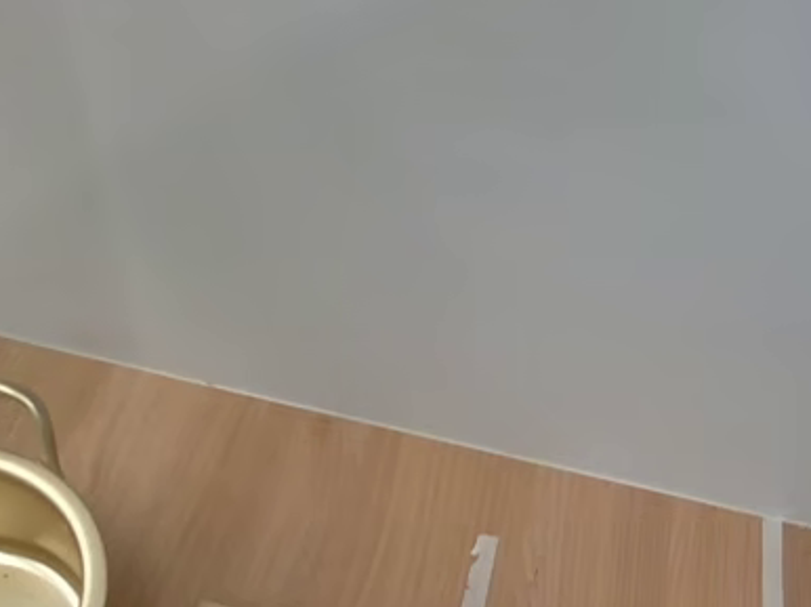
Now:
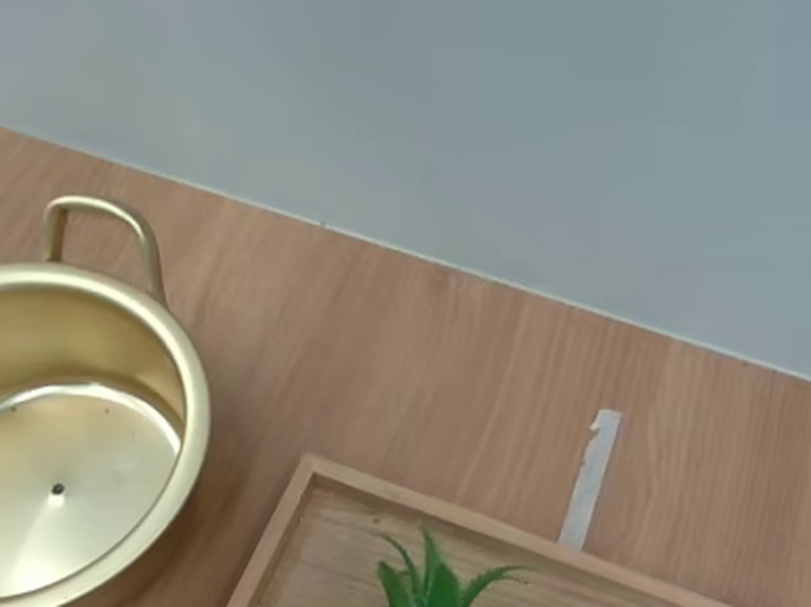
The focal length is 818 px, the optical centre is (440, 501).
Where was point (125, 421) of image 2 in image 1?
[23, 584]
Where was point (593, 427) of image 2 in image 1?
[473, 552]
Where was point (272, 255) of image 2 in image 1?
[163, 415]
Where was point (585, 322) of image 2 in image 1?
[458, 456]
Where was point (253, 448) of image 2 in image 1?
[151, 600]
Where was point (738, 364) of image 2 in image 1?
[599, 483]
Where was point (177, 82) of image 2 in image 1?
[65, 269]
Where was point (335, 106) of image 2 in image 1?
[213, 284]
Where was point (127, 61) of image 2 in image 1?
[17, 253]
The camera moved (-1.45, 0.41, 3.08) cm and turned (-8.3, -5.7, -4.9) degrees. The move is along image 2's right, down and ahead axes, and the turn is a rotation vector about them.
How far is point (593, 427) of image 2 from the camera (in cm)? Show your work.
Same point in image 1: (473, 552)
Lens distortion: small
With the camera's turn undone = (473, 552) rotated by (8.3, 5.7, 4.9) degrees = (556, 439)
Parallax in x = 556 - 593 = -37 px
Pixels from centre = 556 - 440 = 116 px
Depth = (focal length · move right - pixels from centre · move ahead) / parallax = (818 · (-1.45) - 116 · 3.08) / (-37) = (-1186.1 - 357.28) / (-37) = -1543.38 / (-37) = 41.7 cm
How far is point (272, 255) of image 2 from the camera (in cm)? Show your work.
Same point in image 1: (163, 415)
Lens distortion: small
With the camera's turn undone = (163, 415) rotated by (8.3, 5.7, 4.9) degrees = (258, 277)
Parallax in y = 277 - 255 = 22 px
Pixels from centre = 277 - 501 = -224 px
Depth = (focal length · move down - pixels from centre · move ahead) / parallax = (818 · 0.41 - (-224) · 3.08) / 22 = (335.38 - (-689.92)) / 22 = 1025.3 / 22 = 46.6 cm
